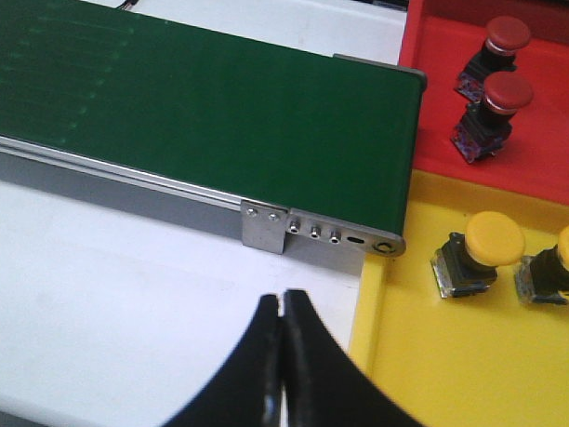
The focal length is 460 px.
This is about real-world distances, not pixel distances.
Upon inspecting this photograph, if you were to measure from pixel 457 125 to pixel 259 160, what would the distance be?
19.9 centimetres

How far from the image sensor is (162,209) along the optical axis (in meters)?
0.378

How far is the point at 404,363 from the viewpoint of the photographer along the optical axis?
0.327 m

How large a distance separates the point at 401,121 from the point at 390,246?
0.337 feet

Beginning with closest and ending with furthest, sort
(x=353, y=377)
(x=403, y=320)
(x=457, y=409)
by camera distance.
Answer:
1. (x=353, y=377)
2. (x=457, y=409)
3. (x=403, y=320)

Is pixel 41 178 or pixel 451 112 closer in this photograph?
pixel 41 178

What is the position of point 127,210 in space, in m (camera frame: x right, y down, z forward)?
(-0.129, -0.002, 0.376)

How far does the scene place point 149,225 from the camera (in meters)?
0.371

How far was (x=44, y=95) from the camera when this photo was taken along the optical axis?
1.111 ft

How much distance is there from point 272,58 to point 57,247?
22.7 cm

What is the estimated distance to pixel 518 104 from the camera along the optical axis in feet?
1.156

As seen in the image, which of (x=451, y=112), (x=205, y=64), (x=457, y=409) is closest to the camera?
(x=457, y=409)

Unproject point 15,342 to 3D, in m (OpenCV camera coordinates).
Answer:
(-0.186, 0.089, 0.321)

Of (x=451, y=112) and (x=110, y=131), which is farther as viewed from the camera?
(x=451, y=112)

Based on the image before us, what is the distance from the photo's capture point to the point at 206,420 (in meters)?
0.065

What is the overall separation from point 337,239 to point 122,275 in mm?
166

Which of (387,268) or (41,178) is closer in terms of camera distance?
(387,268)

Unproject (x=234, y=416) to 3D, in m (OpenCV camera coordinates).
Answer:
(-0.007, 0.029, 0.066)

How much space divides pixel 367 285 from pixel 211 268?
0.120 m

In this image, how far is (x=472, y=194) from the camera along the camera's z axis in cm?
37.7

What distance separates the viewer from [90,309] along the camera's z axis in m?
0.335

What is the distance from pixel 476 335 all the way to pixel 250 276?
17.1 cm

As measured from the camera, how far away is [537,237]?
0.383m
